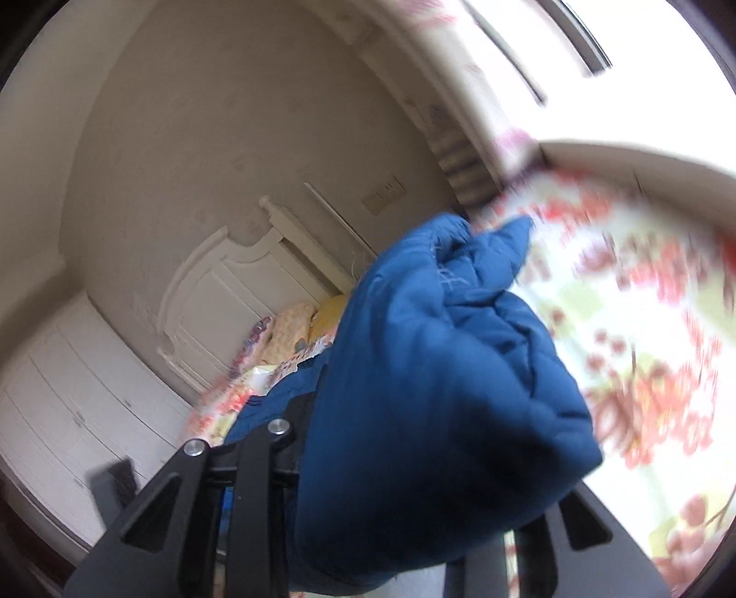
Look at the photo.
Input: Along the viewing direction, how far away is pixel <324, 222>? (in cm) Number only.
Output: 120.7
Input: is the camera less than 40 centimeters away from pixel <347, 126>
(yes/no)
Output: No
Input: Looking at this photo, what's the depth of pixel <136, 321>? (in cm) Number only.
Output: 166.2
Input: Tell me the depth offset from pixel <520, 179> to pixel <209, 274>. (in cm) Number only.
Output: 92.2
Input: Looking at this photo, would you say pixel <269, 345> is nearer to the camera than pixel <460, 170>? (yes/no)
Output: No
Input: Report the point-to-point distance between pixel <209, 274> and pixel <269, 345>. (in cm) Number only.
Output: 56.0
